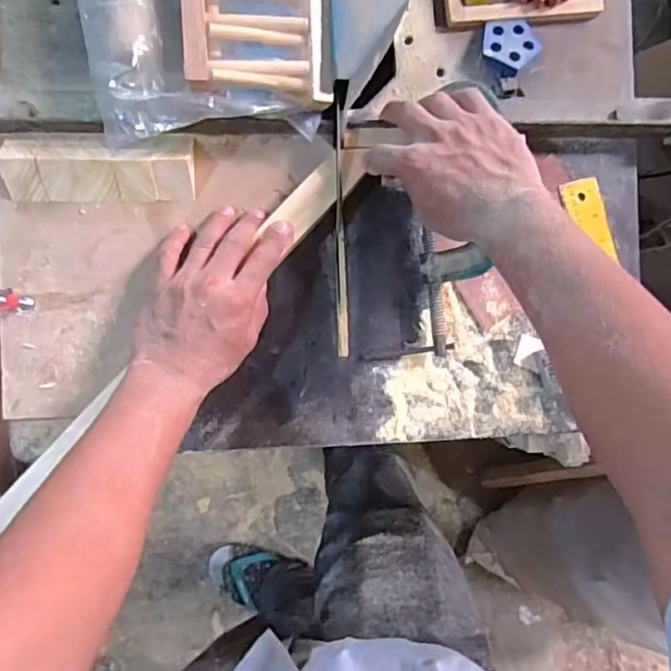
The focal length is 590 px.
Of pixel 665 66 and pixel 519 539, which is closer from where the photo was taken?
pixel 665 66

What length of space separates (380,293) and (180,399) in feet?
0.70

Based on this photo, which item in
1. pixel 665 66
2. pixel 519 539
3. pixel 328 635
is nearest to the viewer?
pixel 328 635

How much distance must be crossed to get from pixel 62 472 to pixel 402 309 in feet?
1.05

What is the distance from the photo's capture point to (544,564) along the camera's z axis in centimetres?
122.8

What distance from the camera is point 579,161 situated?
57.8 cm

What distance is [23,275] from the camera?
53.4 centimetres

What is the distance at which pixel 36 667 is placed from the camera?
30.2 cm

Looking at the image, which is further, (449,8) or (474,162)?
(449,8)

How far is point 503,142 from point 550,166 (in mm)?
152

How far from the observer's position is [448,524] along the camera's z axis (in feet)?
4.36

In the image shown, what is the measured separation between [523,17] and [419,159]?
9.41 inches

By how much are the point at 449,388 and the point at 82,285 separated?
0.35 meters

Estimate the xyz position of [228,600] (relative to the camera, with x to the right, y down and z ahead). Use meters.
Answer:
(-0.232, 0.578, 1.302)

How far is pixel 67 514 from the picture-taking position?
1.174 ft

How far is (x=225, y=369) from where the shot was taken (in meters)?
0.50

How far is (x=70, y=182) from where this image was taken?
52.3 centimetres

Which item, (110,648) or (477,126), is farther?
(110,648)

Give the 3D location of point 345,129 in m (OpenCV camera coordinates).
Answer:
(0.010, -0.188, 0.534)

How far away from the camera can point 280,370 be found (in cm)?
55.9

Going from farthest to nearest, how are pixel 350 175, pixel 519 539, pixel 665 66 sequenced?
pixel 519 539 → pixel 665 66 → pixel 350 175

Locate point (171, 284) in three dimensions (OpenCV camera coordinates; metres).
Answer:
(-0.135, -0.042, 0.493)

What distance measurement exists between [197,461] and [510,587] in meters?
0.74
